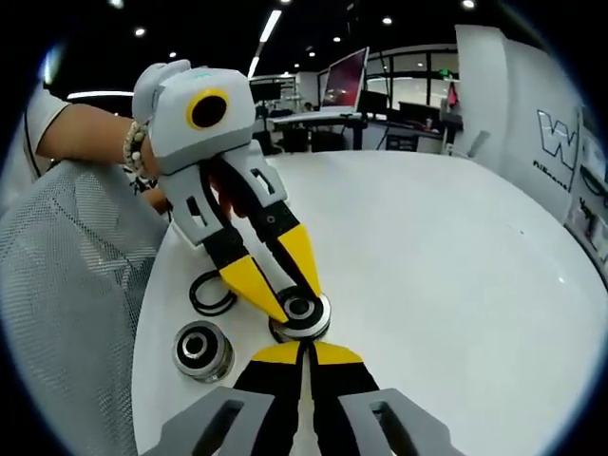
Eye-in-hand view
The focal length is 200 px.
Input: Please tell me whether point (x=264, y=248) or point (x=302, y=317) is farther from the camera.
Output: Point (x=264, y=248) is more distant.
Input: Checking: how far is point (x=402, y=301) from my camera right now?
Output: Roughly 14.6 cm.
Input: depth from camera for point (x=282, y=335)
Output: Around 12.0 cm.
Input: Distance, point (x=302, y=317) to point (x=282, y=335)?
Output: It comes to 1.8 cm.
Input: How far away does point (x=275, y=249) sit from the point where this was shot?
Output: Maybe 13.5 cm.
